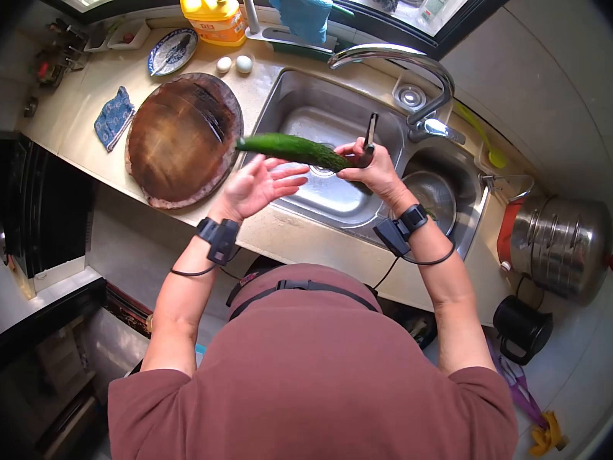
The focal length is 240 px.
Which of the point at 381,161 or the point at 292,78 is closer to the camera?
the point at 381,161

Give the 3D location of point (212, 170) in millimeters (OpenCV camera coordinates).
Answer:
(-228, -143, 528)

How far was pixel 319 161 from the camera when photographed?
0.355 meters

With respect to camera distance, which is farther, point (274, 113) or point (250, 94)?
point (274, 113)

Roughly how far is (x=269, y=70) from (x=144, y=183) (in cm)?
45.7

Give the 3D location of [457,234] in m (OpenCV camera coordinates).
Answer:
(0.493, 0.015, 0.663)

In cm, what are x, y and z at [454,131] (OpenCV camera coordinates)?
(35.7, -23.9, 45.3)

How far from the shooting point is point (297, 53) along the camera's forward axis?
21.29 inches

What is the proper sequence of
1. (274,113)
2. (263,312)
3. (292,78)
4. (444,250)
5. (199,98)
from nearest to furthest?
(263,312)
(444,250)
(199,98)
(292,78)
(274,113)

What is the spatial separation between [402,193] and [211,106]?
0.486 metres

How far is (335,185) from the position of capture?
0.767m

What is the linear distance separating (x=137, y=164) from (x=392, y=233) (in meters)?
0.663

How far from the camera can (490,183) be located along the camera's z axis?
555 mm

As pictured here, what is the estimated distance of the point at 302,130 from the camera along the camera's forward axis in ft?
2.384

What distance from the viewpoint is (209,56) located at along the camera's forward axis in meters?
0.501

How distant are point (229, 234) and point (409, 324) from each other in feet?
4.109

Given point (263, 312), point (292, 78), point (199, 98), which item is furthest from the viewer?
point (292, 78)

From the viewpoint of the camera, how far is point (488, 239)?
0.596m

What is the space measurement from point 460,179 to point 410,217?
0.470 meters

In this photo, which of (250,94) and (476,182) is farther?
(476,182)

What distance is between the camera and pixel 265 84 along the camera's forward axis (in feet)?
1.731

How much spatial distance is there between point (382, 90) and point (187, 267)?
613 mm

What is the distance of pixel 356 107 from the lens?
0.611m
